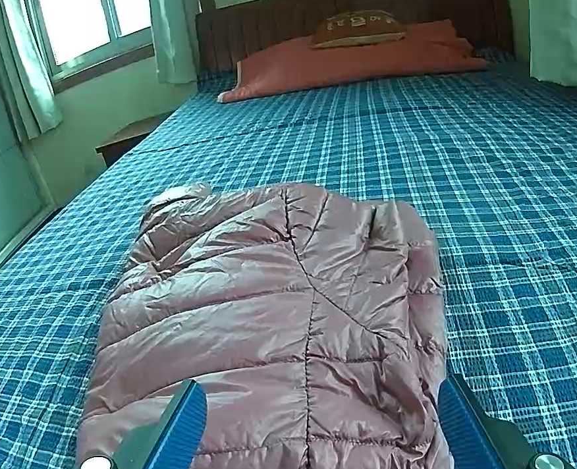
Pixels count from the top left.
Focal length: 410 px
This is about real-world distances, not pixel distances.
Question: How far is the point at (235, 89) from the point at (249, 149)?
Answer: 87.0cm

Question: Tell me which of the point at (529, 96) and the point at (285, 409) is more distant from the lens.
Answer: the point at (529, 96)

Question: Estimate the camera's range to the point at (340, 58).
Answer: 141.7cm

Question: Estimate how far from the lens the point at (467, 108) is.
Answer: 84.0cm

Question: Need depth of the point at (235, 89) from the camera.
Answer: 156.2cm

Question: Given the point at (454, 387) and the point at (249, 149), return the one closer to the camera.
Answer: the point at (454, 387)

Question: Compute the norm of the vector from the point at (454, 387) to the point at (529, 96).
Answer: 108.7cm

